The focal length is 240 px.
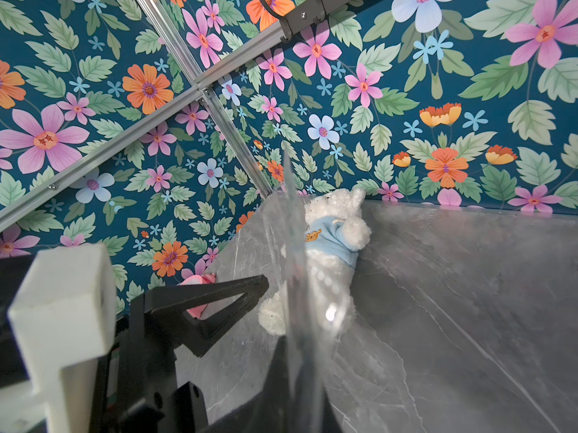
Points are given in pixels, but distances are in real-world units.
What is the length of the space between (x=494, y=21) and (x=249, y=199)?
75.1cm

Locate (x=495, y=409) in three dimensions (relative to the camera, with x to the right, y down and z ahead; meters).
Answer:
(0.228, 0.200, 0.276)

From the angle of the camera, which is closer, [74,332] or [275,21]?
[74,332]

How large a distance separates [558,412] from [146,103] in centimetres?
89.2

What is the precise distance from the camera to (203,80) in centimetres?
66.4

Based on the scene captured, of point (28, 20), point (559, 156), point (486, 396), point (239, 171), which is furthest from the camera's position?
point (239, 171)

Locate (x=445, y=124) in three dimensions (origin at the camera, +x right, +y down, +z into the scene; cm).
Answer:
(25.7, -14.2, 39.8)

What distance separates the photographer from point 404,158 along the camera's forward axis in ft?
1.604

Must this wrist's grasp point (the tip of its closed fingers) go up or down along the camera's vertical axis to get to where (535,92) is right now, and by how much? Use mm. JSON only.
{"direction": "up", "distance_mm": 196}

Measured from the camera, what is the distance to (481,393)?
0.947 ft

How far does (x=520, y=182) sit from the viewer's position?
1.275ft

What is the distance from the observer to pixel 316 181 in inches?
28.12

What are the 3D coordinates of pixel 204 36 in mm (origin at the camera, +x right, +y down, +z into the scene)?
(-209, -415, 585)

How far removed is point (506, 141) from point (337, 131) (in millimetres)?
292

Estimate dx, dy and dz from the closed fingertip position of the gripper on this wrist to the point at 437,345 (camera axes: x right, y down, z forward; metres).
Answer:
(0.205, 0.117, 0.244)

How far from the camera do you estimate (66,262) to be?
3.50 inches

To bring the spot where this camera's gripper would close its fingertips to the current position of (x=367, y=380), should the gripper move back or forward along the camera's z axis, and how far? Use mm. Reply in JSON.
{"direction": "forward", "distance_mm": 255}

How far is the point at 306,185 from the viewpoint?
0.757 meters

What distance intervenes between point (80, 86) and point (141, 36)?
0.634 feet

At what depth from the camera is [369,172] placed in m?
0.572

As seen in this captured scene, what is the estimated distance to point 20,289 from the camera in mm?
75

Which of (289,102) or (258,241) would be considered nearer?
(289,102)

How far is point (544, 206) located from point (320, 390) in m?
0.515

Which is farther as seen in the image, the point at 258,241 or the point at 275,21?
the point at 258,241

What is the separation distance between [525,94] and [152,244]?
0.833m

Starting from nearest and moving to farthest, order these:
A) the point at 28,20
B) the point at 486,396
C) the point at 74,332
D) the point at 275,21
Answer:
1. the point at 74,332
2. the point at 486,396
3. the point at 275,21
4. the point at 28,20

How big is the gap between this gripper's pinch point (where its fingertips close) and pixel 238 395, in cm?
41.4
